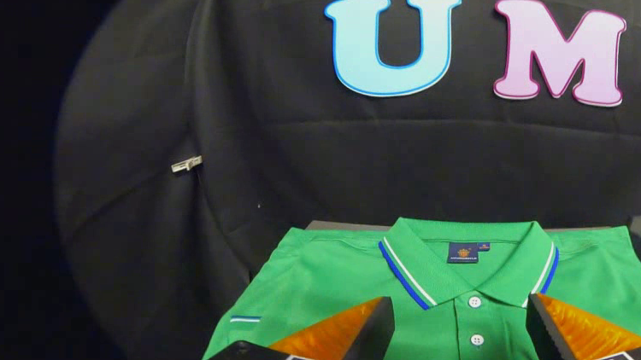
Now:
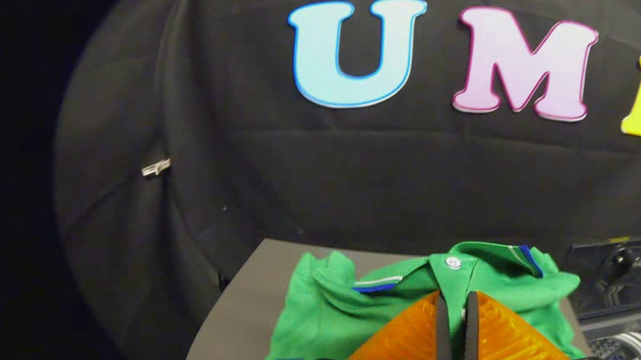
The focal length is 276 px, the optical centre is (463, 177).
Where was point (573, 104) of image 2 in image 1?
[609, 90]
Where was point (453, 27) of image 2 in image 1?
[489, 17]
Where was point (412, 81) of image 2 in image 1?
[452, 69]
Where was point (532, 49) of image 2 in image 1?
[566, 37]
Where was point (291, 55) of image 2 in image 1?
[330, 47]
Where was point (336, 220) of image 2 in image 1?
[377, 213]
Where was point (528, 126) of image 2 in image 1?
[568, 112]
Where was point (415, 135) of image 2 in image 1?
[459, 122]
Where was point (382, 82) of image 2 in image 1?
[423, 71]
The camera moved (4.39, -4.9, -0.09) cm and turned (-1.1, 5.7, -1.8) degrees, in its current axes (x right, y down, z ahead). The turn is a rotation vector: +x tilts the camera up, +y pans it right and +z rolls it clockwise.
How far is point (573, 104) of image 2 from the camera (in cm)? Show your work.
Same point in image 1: (609, 90)
Lens distortion: too large to triangulate
Depth by eye ≈ 65.9 cm
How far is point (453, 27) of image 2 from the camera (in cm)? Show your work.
Same point in image 1: (489, 17)
Lens distortion: too large to triangulate
Depth by eye ≈ 53.0 cm
